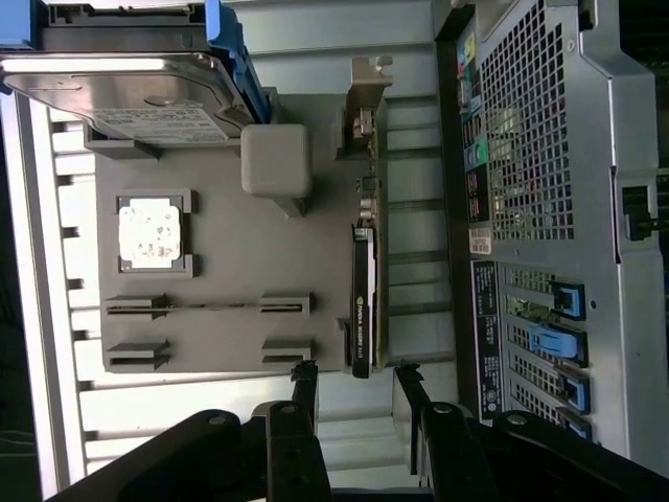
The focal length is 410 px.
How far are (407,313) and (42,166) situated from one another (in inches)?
11.89

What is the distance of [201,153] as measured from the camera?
30.6 centimetres

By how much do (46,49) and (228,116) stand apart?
87 mm

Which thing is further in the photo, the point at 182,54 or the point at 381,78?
the point at 381,78

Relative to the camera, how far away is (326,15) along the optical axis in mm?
309

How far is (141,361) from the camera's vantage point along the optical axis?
0.289 m

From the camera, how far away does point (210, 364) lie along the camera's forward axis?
311mm

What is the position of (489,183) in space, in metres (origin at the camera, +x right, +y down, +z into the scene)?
(0.099, -0.046, 0.259)

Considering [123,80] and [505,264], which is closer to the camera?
[123,80]

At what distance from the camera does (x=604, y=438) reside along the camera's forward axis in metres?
0.166

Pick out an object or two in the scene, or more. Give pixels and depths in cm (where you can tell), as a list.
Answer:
- CPU (152, 233): 29.2 cm
- silver hard drive (127, 99): 19.5 cm
- gpu (363, 283): 23.7 cm
- narrow RAM stick (210, 305)
- grey fixture tray (221, 263): 30.9 cm

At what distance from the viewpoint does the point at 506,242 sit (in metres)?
0.242

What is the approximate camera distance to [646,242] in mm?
150

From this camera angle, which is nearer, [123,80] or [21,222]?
[123,80]

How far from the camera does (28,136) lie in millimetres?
311

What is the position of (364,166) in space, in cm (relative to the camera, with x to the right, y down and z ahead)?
(2.3, -6.7, 30.9)

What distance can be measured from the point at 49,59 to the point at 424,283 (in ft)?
0.857

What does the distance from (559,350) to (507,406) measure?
0.141 m
